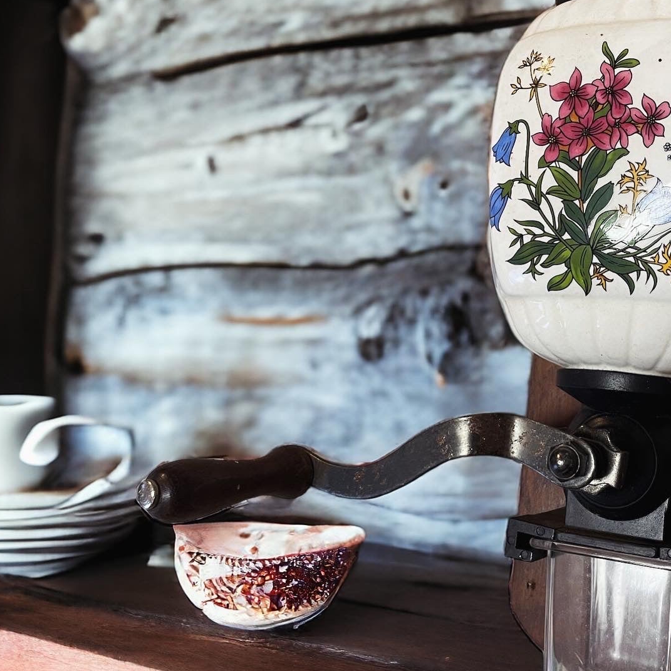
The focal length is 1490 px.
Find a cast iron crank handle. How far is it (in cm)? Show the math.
Location: (367, 479)
Edges: (136, 497), (616, 450)
Span in the image = sqrt((616 - 136)^2 + (497 - 450)^2) = 482 px
Physical span ≈ 20.5 cm
Distance from the camera = focal length * physical span / span in the image = 1490 * 20.5 / 482 = 63.4 cm
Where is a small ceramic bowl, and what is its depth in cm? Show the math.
Location: (264, 570)
Edges: (178, 574), (351, 566)
Span in the image = sqrt((351 - 178)^2 + (574 - 566)^2) = 173 px
Physical span ≈ 8.3 cm
Distance from the camera = focal length * physical span / span in the image = 1490 * 8.3 / 173 = 71.5 cm
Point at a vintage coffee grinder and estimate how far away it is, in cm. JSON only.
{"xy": [636, 339], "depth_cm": 60.4}
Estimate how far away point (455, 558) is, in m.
0.881
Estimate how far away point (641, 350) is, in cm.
60.6
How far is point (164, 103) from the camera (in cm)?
103.7
